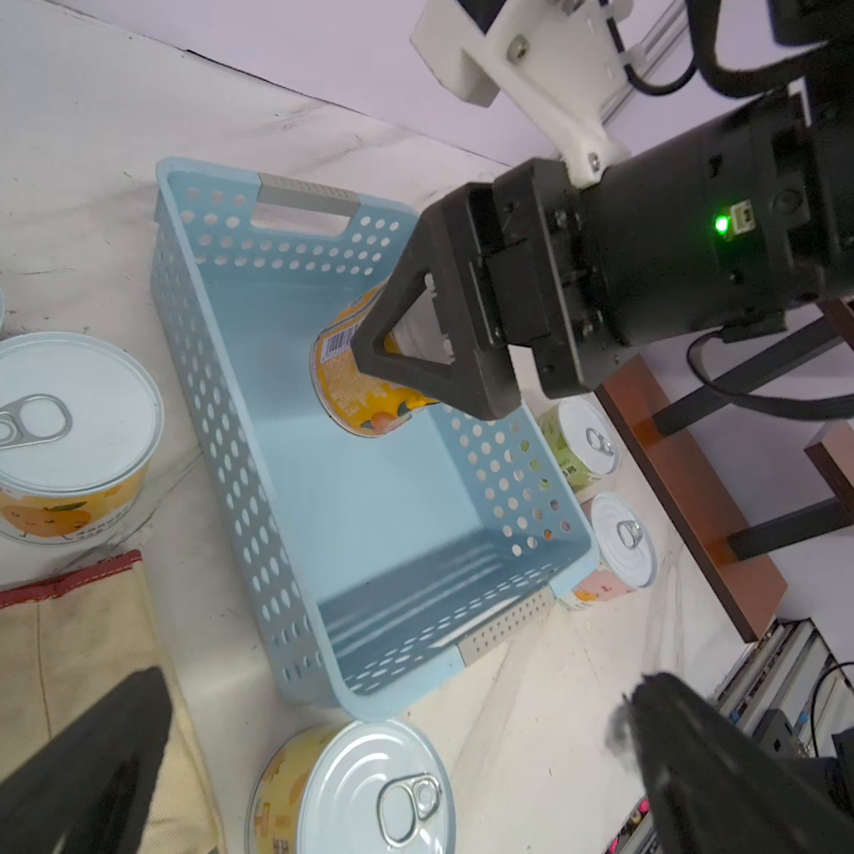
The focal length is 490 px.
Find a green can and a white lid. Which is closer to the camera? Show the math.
Green can: pixel (574, 427), depth ≈ 42.8 cm
White lid: pixel (99, 442), depth ≈ 21.2 cm
Compare the depths: 21.2 < 42.8
Closer to the camera: white lid
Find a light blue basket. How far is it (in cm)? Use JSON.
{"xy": [406, 541], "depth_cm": 34.5}
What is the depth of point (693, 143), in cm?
13.5
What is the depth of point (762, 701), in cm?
49.6
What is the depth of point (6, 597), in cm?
20.8
